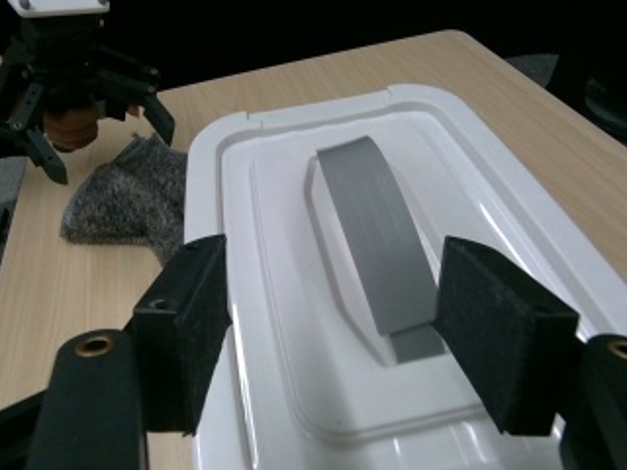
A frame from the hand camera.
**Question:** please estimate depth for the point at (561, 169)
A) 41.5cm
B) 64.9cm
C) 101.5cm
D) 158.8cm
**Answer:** A

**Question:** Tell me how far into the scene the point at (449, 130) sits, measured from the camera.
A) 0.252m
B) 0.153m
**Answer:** A

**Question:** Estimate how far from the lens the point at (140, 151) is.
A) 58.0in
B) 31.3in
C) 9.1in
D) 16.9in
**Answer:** D

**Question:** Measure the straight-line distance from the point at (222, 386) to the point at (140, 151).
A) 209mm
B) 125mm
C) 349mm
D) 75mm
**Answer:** C

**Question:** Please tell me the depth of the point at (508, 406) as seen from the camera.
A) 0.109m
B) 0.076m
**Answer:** B

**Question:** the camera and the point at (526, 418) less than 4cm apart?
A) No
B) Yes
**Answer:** A

